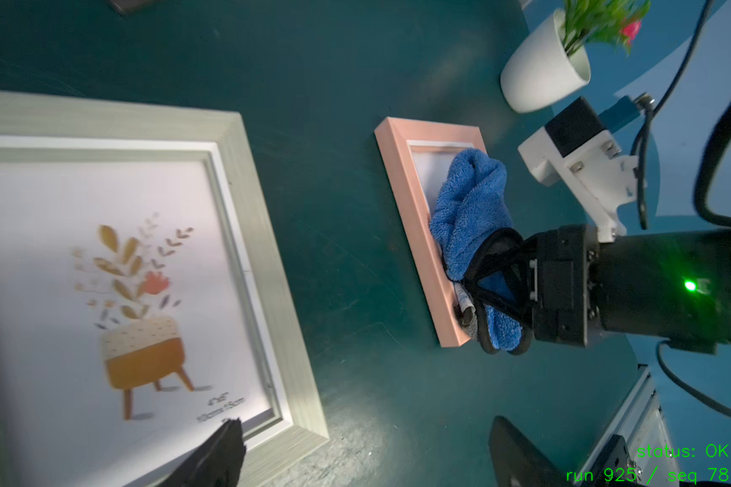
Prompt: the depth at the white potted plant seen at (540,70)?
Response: About 0.350 metres.

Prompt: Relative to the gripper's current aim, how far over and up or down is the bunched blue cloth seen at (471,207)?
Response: Right: 0.083 metres / up: 0.013 metres.

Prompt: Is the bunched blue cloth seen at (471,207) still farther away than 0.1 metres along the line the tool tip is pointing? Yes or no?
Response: Yes.

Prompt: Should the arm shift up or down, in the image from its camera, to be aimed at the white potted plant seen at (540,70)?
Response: Up.

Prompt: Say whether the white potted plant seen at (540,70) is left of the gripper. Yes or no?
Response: No.

